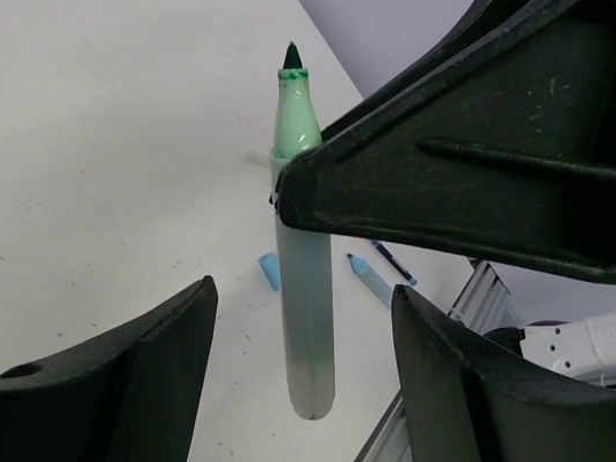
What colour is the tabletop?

The tabletop is a whitish grey.

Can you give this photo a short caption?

Marker held upright by black jaws above a table

What's the range from the camera to the thin dark blue pen at 392,261, in inches? A rough figure will do.

About 26 in

What's the depth of point 130,362 in this frame, in inches? A rough figure will do.

About 3 in

Say whether point 337,59 sits closer to the lens than point 305,77 does. Yes or no?

No

Point 403,134 — depth, in inches? A rough figure will do.

About 4 in

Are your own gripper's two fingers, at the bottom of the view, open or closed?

Open

